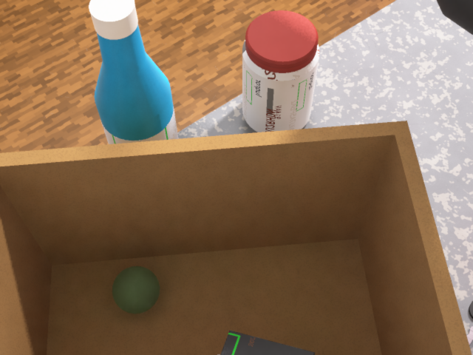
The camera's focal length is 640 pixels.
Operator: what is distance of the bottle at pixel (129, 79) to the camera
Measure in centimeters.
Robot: 46.7 cm
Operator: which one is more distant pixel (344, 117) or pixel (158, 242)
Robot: pixel (344, 117)
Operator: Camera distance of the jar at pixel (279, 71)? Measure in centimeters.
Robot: 56.1 cm
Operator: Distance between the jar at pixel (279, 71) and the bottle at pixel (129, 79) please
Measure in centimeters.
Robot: 15.0 cm
